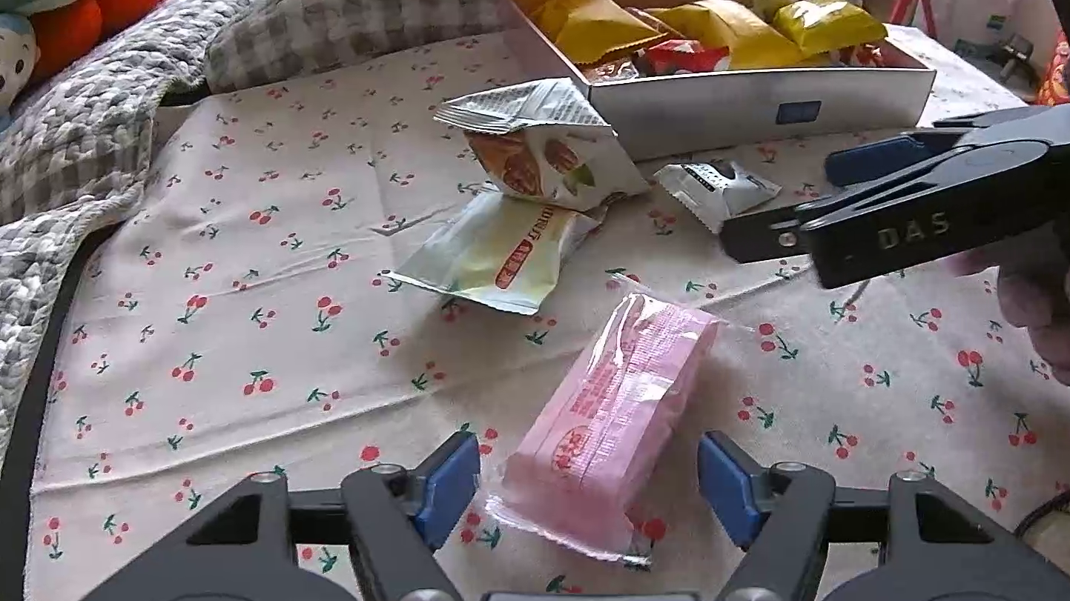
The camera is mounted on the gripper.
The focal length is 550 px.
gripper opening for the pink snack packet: 3.3 cm
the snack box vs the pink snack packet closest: the pink snack packet
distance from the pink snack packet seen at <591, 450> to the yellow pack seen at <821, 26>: 32.2 cm
